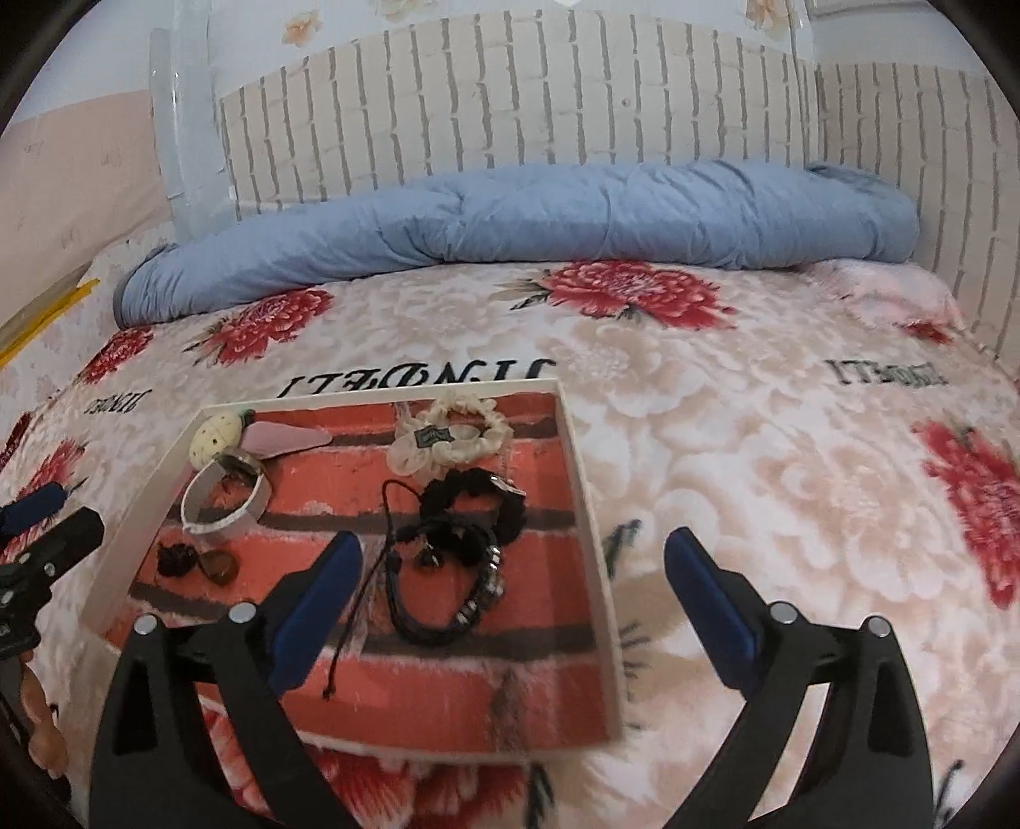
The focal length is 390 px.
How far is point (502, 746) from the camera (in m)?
0.125
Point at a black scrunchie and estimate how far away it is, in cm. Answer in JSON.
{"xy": [476, 482], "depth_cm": 22.9}
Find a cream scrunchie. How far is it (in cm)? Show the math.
Position in the image: (430, 444)
Edges: (387, 458), (497, 411)
Apparent size = √((497 - 387)² + (458 - 411)²) = 120 px
Real size ≈ 8.4 cm
Depth = focal length × real size / apparent size = 390 × 8.4 / 120 = 27.3 cm
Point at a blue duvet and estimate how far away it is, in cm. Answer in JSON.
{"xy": [717, 214], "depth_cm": 53.6}
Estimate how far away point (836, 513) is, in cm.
18.9
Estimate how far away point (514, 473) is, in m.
0.255
